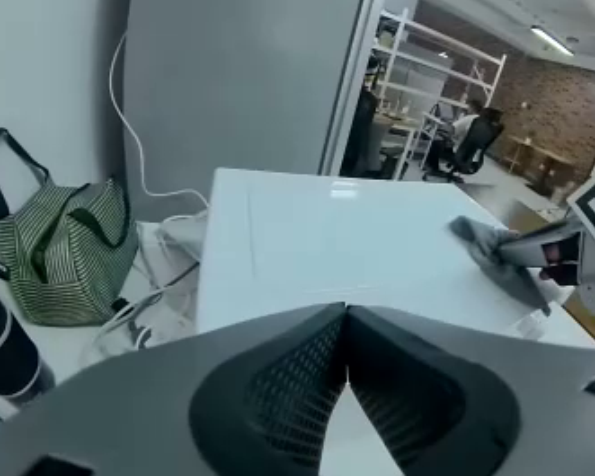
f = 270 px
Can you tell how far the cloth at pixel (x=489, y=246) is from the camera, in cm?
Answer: 29.3 cm
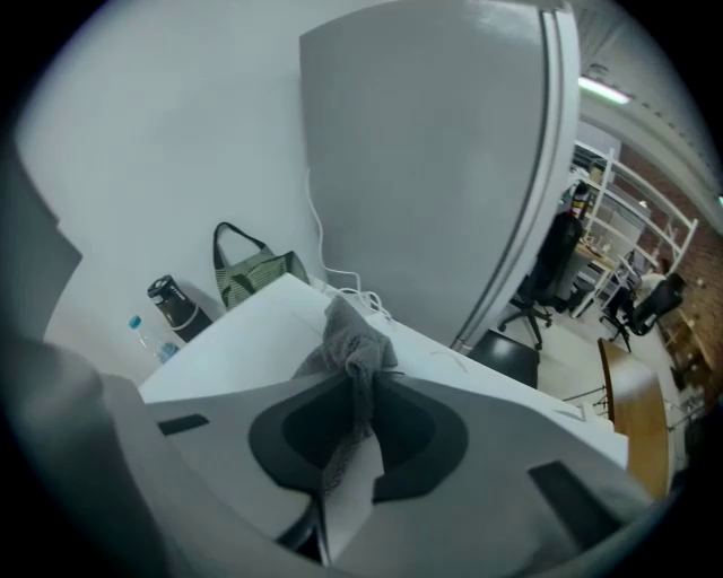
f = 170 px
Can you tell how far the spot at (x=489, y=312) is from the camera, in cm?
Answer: 37.1 cm
